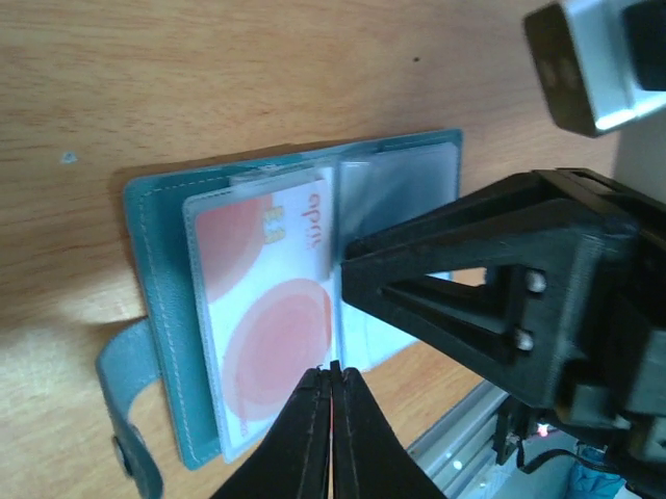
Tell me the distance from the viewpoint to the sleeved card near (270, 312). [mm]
About 139 mm.

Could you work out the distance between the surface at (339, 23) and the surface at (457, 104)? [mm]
It comes to 85 mm.

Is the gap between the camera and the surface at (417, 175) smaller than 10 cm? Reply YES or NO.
NO

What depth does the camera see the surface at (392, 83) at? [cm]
I'd estimate 16.5 cm.

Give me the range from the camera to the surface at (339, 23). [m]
Roughly 0.140 m.

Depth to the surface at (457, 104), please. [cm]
Roughly 20.0 cm.

